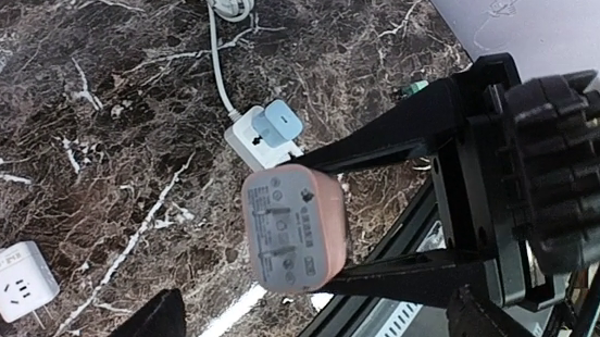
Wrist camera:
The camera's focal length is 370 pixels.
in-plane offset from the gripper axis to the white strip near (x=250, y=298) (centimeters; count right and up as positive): (-7.3, -25.2)
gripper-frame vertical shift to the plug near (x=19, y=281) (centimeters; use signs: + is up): -13.3
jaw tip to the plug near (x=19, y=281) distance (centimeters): 29.6
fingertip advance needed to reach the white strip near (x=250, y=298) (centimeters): 19.8
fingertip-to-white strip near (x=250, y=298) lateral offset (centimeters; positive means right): -7.3
